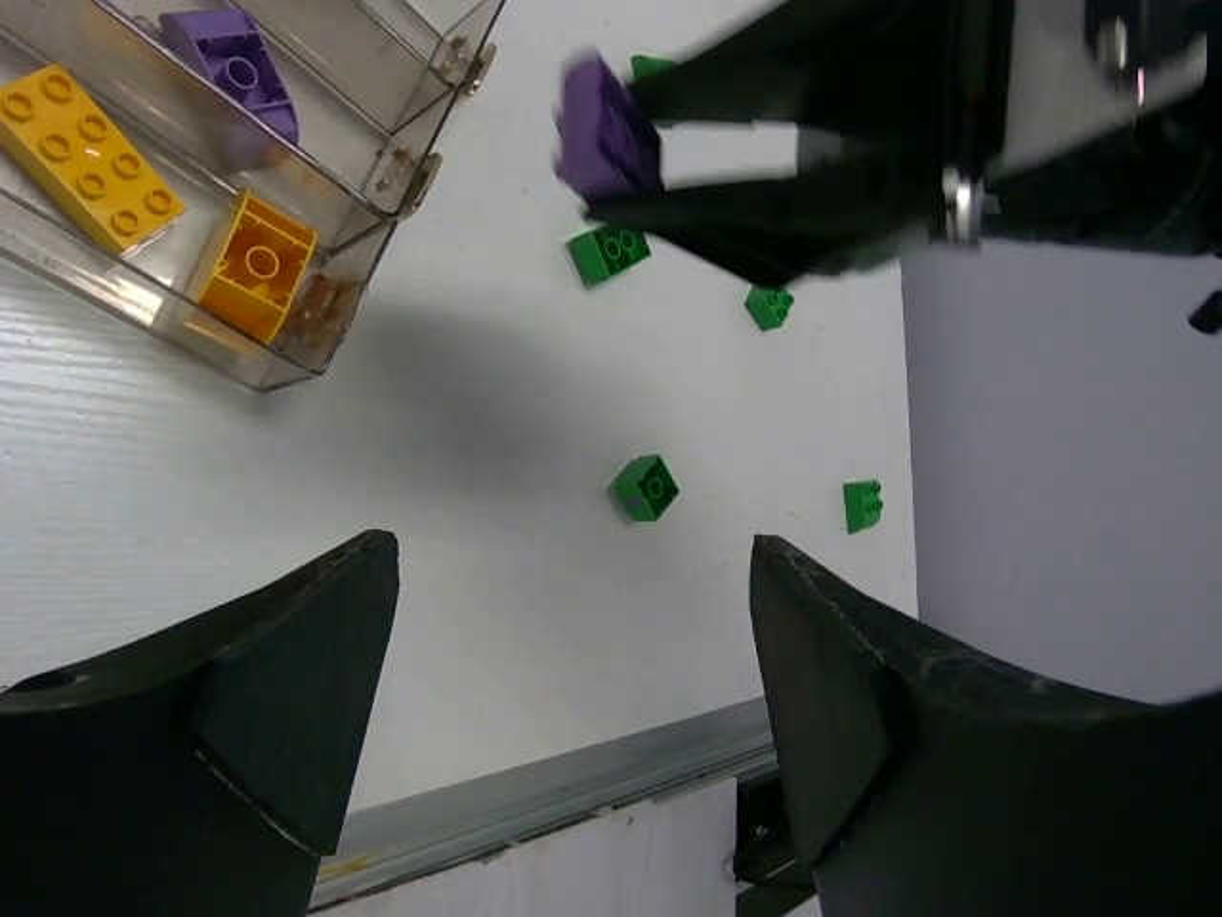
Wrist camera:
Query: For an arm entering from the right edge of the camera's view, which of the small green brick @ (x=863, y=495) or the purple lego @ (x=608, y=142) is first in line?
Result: the small green brick
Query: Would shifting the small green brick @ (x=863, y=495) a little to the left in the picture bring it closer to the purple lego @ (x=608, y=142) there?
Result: yes
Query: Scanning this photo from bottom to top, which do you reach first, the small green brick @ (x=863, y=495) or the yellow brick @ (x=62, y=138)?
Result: the small green brick
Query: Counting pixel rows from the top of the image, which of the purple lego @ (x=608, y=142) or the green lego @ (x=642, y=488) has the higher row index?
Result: the green lego
